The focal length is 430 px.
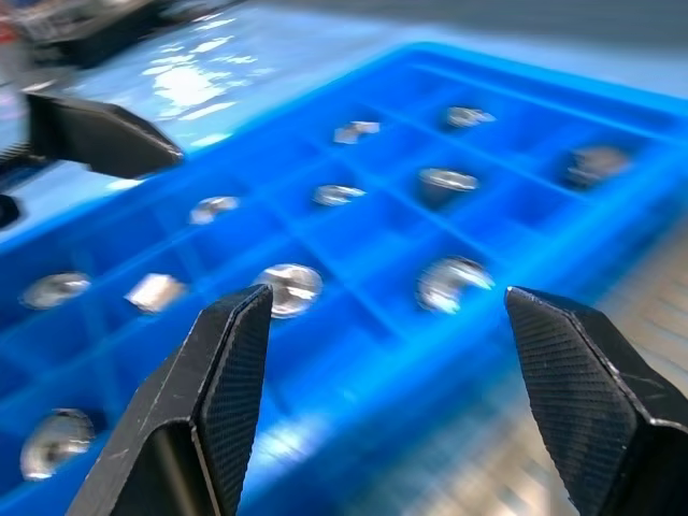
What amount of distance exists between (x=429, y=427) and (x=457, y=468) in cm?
1.6

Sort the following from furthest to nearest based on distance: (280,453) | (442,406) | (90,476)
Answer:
(442,406), (280,453), (90,476)

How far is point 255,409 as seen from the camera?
0.08 metres

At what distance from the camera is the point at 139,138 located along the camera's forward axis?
15.5cm

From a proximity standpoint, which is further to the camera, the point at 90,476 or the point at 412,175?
the point at 412,175

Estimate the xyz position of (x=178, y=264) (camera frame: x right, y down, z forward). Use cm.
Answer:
(-8.1, 0.4, 21.5)

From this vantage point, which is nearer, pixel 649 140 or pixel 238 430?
pixel 238 430

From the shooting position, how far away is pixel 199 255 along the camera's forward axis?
219 millimetres

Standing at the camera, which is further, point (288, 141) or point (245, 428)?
point (288, 141)

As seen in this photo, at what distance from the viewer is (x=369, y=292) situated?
18.1 cm

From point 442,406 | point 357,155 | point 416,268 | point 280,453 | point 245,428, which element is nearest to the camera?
point 245,428

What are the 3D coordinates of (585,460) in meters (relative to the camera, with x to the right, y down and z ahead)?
(0.042, 0.034, 0.069)

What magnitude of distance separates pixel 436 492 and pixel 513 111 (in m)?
0.20

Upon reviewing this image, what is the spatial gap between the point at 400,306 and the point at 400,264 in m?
0.02

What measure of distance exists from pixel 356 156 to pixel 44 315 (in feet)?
0.58

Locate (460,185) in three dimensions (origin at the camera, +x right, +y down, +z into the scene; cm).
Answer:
(6.3, -3.6, 21.3)

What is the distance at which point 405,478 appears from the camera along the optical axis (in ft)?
0.46

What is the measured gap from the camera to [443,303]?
17.0 centimetres

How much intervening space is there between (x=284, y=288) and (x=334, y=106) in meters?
0.14

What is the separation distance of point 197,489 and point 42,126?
0.527 feet

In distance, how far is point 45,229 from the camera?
22.5 centimetres

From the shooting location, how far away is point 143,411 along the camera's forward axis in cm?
6.1

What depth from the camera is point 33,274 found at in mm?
225
